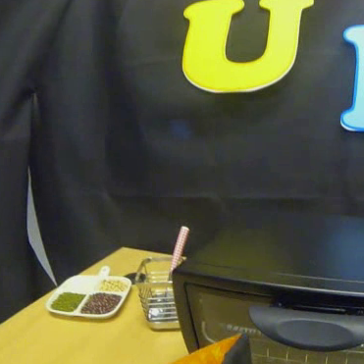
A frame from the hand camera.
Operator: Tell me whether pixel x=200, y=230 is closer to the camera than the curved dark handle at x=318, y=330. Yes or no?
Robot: no
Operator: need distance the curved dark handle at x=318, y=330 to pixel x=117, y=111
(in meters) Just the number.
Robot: 0.885
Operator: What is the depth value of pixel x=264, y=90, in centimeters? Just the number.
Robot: 74.8
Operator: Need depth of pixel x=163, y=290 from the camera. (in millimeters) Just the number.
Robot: 470
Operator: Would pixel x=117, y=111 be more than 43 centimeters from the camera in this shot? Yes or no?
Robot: yes
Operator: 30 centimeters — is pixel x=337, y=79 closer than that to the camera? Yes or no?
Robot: no
